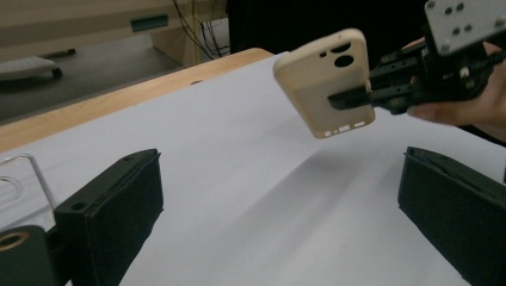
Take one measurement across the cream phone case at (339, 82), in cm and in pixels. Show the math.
Actual span ≈ 8.0 cm
Endpoints: (292, 101), (367, 72)
Span in the image = √((367 - 292)² + (101 - 72)²) = 80 px
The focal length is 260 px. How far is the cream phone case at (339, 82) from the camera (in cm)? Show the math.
Distance = focal length · actual span / span in the image = 260 · 8.0 / 80 = 26.0 cm
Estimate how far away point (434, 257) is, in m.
0.279
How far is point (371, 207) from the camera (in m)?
0.321
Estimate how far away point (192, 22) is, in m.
1.616
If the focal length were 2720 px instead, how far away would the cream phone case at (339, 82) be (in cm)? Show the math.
Distance = focal length · actual span / span in the image = 2720 · 8.0 / 80 = 272.0 cm
